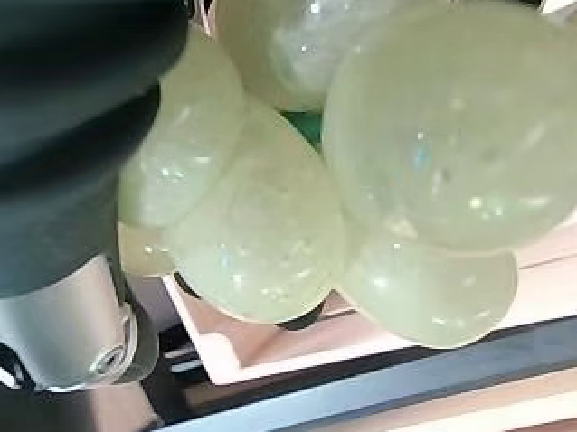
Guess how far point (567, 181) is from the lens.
Approximately 7.9 centimeters

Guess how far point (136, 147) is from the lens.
Approximately 6.9 centimeters

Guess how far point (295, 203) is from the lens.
Approximately 8.9 centimeters

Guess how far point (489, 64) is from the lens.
Approximately 7.6 centimeters

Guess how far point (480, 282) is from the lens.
Approximately 9.8 centimeters

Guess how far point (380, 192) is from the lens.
Approximately 8.5 centimeters

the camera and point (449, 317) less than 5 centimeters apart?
Nope

